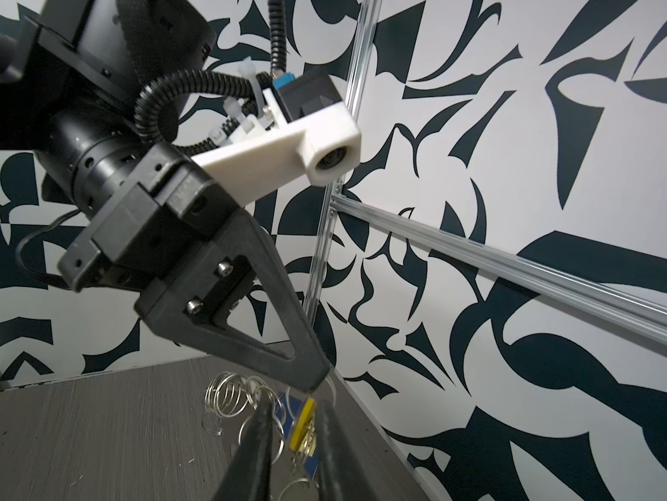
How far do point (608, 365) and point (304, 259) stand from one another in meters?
0.623

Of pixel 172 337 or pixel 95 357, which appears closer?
pixel 172 337

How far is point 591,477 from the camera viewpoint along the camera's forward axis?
39.2 cm

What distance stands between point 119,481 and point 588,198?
75.3 cm

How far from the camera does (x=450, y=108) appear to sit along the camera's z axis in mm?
538

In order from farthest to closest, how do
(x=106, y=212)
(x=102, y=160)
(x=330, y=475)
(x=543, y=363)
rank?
(x=543, y=363) > (x=102, y=160) > (x=106, y=212) > (x=330, y=475)

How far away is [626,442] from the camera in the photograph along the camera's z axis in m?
0.371

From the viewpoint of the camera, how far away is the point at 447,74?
54.4cm

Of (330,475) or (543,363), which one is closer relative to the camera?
(330,475)

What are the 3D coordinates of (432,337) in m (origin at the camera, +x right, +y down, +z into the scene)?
(0.185, 0.157, 0.568)

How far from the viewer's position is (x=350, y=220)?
2.503 feet

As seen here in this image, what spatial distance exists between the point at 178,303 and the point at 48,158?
4.72 inches

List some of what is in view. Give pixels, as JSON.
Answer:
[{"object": "yellow key", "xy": [304, 423]}]

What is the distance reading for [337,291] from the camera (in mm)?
802

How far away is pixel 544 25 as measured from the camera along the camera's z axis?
1.409 ft

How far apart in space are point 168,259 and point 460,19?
627 mm

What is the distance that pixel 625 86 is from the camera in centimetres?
37.1

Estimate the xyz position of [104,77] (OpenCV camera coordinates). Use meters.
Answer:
(-0.118, -0.084, 0.130)
